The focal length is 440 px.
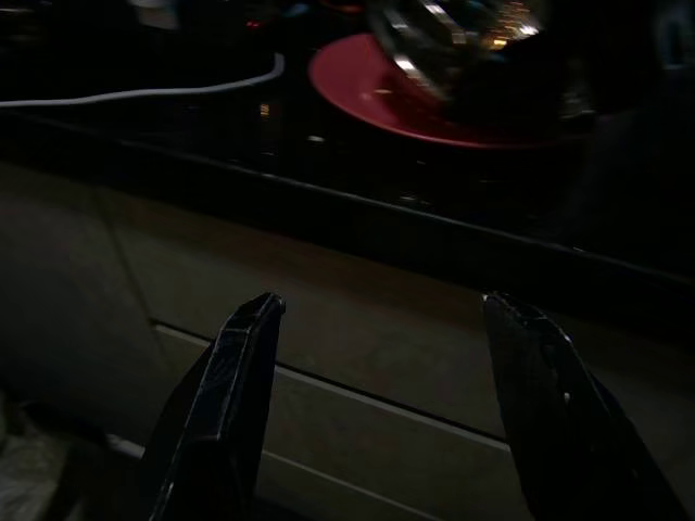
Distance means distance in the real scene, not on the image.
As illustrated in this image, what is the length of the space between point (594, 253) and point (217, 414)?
0.202 m

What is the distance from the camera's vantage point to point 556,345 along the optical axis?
3.26 inches

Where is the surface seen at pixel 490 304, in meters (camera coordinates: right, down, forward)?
(0.033, 0.012, 0.108)

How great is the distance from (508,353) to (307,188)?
17.3 centimetres

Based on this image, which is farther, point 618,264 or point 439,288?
point 439,288

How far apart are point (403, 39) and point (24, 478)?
675 millimetres

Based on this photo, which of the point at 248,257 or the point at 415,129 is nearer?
the point at 415,129

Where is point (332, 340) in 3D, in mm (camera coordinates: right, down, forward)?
(-17, 71, 372)

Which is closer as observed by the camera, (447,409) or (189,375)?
(189,375)

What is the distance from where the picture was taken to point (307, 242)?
278 mm

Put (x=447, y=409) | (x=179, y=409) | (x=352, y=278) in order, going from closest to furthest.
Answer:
(x=179, y=409), (x=352, y=278), (x=447, y=409)

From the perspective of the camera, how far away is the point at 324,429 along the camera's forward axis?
487mm

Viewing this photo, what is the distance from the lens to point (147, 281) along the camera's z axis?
415 mm

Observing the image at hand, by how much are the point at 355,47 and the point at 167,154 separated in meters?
0.186

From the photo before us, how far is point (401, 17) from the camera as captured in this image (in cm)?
25.8

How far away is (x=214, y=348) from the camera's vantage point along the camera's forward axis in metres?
0.081

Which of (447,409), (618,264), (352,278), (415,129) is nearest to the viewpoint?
(618,264)

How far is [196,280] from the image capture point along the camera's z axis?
1.266 ft

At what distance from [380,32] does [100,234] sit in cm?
29.5

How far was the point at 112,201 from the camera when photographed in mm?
352

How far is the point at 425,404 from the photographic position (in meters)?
0.390

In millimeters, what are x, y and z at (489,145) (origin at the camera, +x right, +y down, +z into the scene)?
(80, -65, 260)
